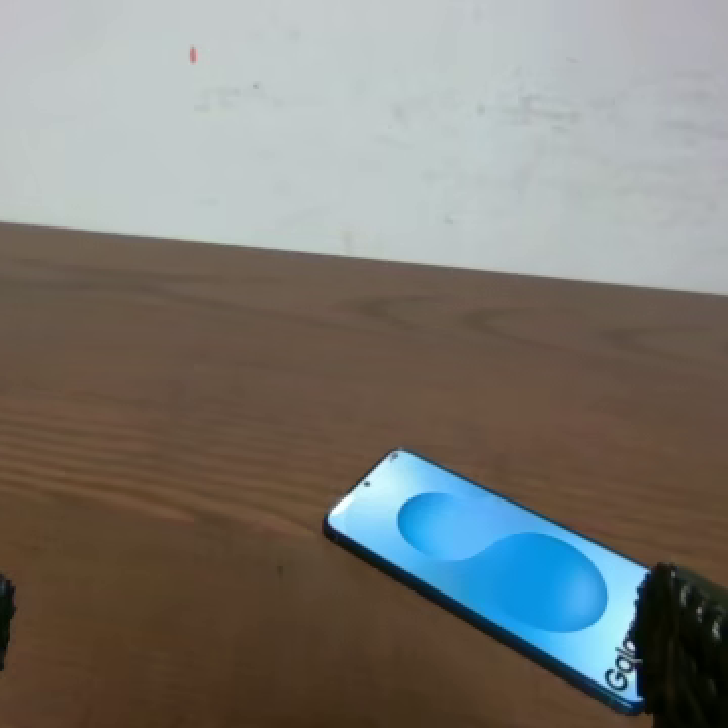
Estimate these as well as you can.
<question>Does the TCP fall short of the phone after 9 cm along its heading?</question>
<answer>Yes.</answer>
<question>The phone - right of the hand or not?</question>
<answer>Yes.</answer>
